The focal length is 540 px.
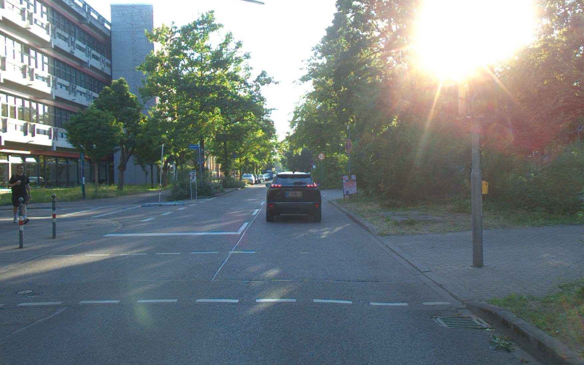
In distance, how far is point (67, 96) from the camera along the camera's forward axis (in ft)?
162

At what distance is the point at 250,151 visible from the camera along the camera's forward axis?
71.2m

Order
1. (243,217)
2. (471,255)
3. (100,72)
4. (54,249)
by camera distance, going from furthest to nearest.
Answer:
(100,72), (243,217), (54,249), (471,255)

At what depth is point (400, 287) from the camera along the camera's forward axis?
7546 millimetres

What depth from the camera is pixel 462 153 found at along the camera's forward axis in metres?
16.7

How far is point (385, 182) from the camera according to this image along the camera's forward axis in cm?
2031

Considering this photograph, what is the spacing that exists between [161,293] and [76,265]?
322 centimetres

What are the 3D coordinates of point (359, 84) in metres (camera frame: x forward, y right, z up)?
(25.65, 3.23, 4.46)

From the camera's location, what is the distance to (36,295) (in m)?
7.24

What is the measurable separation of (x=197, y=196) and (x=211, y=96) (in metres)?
9.37

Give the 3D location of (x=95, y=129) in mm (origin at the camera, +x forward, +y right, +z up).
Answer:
(34956, -12687, 3248)

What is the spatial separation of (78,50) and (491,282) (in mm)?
51898

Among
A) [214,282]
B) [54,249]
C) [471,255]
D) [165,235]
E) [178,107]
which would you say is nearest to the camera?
[214,282]

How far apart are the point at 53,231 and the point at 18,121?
2931cm

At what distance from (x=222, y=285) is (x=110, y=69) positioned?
5902cm

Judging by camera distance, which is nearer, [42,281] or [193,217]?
[42,281]

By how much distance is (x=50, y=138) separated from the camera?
4586 cm

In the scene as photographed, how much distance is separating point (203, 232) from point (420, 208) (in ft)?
25.3

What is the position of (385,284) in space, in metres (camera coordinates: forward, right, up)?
(7.76, 1.35, -1.41)

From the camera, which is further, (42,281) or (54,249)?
(54,249)

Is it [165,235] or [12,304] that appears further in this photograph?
[165,235]

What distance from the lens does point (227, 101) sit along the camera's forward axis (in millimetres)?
37747

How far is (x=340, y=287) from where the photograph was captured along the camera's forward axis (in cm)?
738
